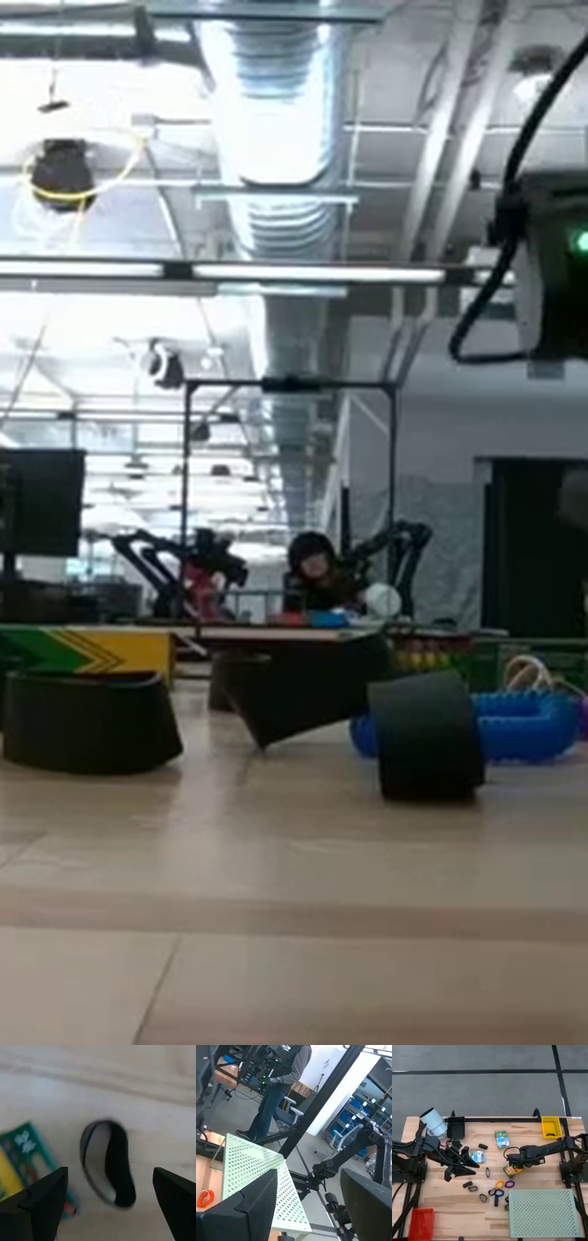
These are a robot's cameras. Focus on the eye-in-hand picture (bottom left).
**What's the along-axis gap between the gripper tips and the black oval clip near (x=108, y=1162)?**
0.6 in

